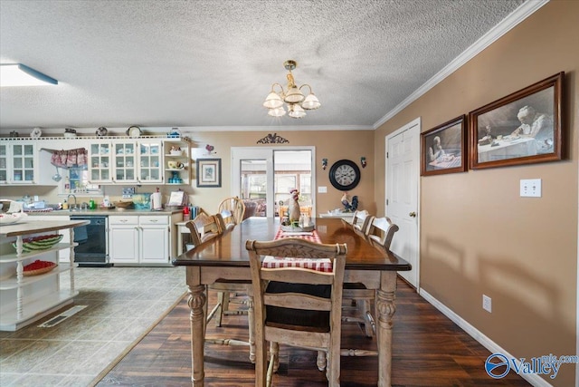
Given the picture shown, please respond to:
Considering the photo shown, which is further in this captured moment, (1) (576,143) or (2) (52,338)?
(2) (52,338)

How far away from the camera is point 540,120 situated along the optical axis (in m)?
1.43

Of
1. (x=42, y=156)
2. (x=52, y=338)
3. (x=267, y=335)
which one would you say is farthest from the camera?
(x=42, y=156)

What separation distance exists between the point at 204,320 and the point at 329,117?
3.32m

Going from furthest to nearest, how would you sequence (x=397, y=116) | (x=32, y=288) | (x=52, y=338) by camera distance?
1. (x=397, y=116)
2. (x=32, y=288)
3. (x=52, y=338)

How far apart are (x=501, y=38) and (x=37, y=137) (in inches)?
250

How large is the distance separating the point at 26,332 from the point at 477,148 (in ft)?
13.3

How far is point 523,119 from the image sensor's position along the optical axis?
153cm

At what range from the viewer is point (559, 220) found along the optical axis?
53.1 inches

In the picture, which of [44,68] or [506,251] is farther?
[44,68]

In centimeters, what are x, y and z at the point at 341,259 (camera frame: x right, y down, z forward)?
(23, 29, 106)

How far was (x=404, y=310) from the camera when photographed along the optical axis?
2.46 meters

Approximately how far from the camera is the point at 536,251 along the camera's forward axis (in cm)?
149

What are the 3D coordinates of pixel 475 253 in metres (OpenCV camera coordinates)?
(1.52, 0.49, 1.99)

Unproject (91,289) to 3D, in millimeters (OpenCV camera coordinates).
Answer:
(-2430, 1179, 2994)

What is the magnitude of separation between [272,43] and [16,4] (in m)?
1.59

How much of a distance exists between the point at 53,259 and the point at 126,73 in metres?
2.15

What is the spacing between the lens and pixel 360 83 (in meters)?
2.66

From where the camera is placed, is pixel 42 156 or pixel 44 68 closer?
pixel 44 68

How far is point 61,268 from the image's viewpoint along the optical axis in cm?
256

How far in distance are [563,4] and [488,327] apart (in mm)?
2115

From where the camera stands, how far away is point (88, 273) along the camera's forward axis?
3619mm

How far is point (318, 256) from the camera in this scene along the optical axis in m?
1.06
